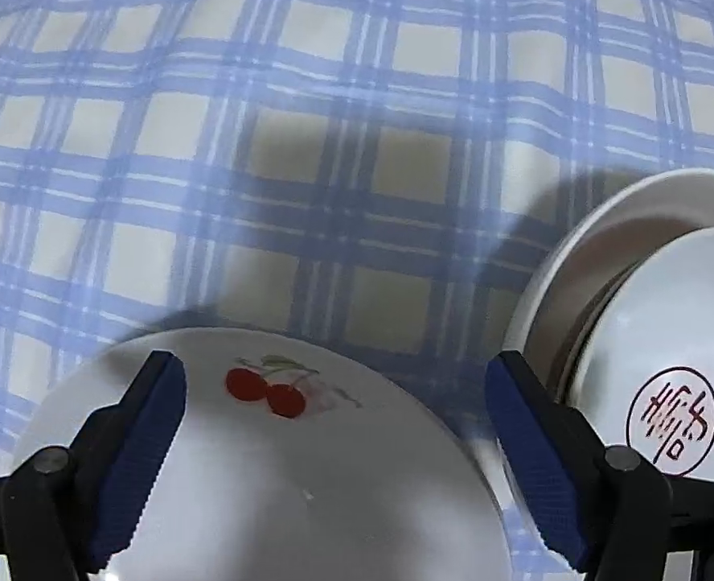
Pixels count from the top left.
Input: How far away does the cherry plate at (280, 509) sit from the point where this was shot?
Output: Roughly 17.1 cm
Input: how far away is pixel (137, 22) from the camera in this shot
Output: Roughly 20.5 cm
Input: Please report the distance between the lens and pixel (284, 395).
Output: Roughly 16.5 cm
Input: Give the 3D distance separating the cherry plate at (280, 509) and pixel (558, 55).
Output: Roughly 22.2 cm
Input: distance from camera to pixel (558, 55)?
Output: Roughly 19.2 cm
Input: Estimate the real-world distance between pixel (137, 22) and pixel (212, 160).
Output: Roughly 9.7 cm
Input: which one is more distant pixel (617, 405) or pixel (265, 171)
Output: Pixel (265, 171)
